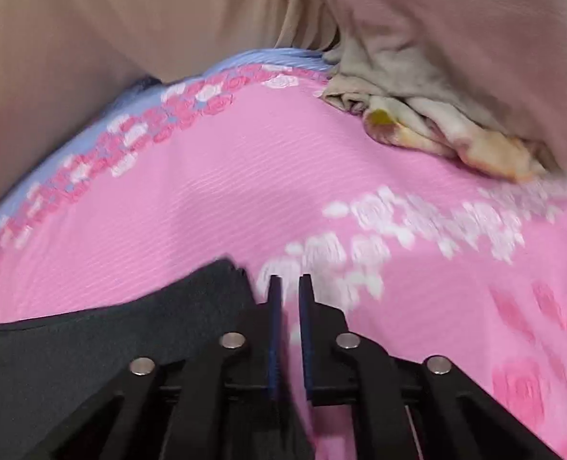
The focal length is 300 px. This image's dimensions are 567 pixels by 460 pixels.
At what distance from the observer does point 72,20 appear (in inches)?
9.28

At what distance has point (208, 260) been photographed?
18.2 cm

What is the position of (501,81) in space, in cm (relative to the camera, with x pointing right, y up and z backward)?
(17.6, 11.6, -16.7)

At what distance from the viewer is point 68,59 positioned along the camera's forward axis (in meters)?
0.279

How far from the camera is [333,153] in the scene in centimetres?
20.7

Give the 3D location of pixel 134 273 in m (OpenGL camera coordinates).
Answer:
(-0.107, -0.033, -0.193)

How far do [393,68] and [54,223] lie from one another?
40.3 cm

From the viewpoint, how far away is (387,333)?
0.124m

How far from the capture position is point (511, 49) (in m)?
0.136

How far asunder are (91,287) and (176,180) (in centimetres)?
11.6

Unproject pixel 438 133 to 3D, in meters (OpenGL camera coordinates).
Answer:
(0.132, 0.080, -0.218)

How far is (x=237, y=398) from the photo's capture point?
0.069m

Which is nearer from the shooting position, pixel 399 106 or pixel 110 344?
pixel 110 344

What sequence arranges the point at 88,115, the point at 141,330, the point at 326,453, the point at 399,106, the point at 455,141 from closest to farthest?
the point at 326,453, the point at 141,330, the point at 455,141, the point at 399,106, the point at 88,115

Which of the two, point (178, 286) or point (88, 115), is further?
point (88, 115)

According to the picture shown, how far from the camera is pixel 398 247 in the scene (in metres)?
0.149

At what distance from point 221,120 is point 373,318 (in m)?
0.229

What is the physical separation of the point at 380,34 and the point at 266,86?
0.132m

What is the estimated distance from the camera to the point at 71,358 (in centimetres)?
15.7

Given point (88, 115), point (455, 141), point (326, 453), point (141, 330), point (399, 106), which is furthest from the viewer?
point (88, 115)

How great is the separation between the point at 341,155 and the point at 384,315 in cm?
12.0

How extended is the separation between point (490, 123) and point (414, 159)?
0.278ft

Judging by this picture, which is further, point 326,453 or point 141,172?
point 141,172
